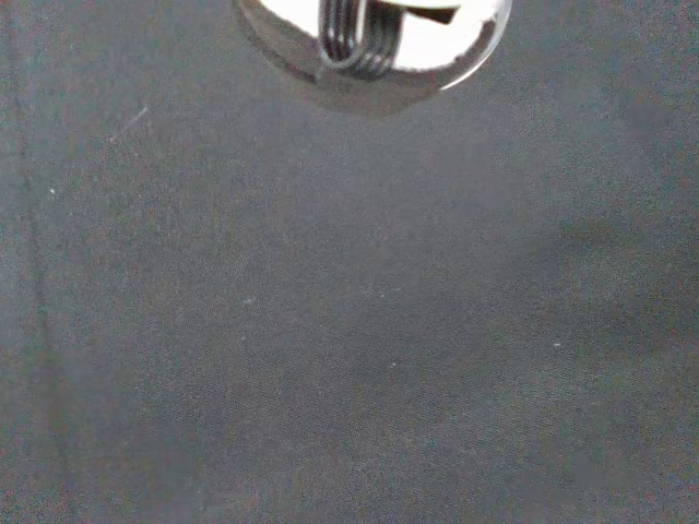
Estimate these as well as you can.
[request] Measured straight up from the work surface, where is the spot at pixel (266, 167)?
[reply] 0.0 centimeters
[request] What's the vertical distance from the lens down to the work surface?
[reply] 21.5 centimeters
